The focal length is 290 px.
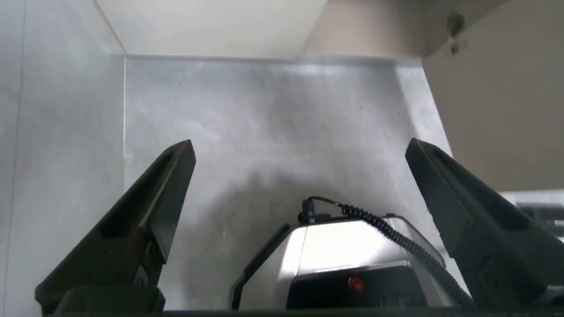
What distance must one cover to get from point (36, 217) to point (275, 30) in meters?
0.527

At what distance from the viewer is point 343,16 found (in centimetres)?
77.3

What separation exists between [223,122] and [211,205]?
0.227 meters

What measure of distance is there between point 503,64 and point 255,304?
714mm

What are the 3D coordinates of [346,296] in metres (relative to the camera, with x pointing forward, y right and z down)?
(0.536, 0.126, 0.254)

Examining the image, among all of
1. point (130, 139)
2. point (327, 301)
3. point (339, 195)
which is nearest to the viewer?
point (327, 301)

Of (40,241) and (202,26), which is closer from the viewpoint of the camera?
(40,241)

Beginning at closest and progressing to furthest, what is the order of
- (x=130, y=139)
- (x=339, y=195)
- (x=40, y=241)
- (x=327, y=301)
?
(x=40, y=241), (x=327, y=301), (x=130, y=139), (x=339, y=195)

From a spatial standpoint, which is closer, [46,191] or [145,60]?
[46,191]

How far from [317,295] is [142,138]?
0.564 metres

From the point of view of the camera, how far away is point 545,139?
0.569 meters

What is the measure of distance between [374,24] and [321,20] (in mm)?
160

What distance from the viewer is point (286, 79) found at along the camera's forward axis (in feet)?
2.786

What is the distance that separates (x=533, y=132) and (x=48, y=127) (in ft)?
2.947

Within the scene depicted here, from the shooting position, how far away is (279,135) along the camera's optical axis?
824 millimetres

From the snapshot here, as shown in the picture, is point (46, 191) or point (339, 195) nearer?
point (46, 191)

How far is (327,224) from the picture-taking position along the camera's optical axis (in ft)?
1.762

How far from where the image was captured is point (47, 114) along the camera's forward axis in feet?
1.429

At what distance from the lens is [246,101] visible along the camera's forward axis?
0.813m

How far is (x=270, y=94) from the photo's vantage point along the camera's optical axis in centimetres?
83.2

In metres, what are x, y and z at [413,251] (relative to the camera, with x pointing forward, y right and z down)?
(0.578, 0.272, 0.183)

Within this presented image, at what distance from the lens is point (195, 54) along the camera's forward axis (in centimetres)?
66.6

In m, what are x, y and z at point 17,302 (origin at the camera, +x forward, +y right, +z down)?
(0.355, -0.327, 0.176)
